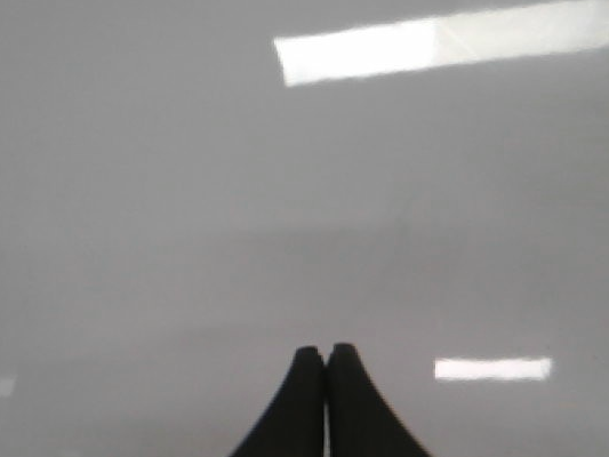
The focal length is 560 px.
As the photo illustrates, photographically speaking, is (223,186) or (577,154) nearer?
(577,154)

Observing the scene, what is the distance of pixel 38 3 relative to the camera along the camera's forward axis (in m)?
0.23

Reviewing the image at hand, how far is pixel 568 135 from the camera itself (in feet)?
0.60

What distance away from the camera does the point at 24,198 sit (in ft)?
0.71

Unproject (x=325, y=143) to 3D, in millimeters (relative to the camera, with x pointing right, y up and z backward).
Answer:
(7, 30, -198)

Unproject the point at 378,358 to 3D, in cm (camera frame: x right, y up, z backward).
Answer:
(2.5, -4.3, -18.4)

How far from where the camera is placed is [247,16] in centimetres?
21.1

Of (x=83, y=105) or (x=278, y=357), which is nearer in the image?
(x=278, y=357)

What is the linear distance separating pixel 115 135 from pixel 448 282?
13.3cm

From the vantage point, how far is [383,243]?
18.9 cm

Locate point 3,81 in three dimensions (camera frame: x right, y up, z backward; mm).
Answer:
(-117, 57, -225)

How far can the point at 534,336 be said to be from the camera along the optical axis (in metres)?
0.18

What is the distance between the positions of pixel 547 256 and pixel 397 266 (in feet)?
0.16

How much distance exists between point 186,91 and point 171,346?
9.3 centimetres

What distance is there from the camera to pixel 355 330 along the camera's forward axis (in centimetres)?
18.7

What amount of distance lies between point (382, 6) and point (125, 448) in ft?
0.59

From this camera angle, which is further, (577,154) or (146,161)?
(146,161)

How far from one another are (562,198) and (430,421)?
8.4 cm

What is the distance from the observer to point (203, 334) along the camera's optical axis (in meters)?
0.20

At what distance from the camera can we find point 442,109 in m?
0.19

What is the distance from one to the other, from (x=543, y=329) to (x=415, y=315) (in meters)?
0.04
